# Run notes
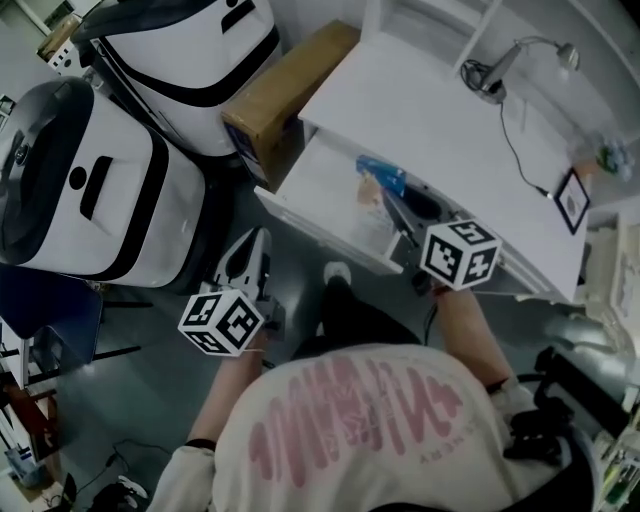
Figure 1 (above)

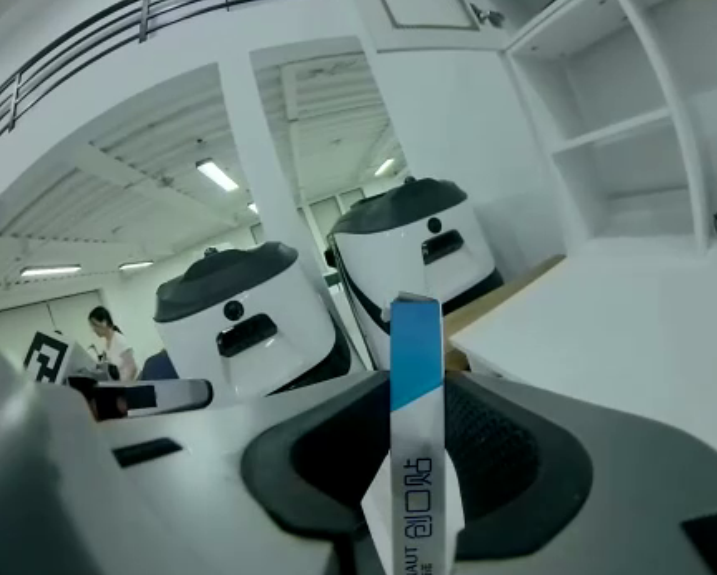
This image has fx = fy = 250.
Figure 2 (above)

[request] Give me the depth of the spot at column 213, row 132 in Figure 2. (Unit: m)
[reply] 2.29
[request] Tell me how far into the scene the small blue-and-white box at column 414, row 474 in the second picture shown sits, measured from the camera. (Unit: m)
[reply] 0.10
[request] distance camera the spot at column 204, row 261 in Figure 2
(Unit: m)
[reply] 0.67
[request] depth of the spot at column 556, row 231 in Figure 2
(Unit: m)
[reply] 0.66
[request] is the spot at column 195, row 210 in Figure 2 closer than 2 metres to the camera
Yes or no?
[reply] No.
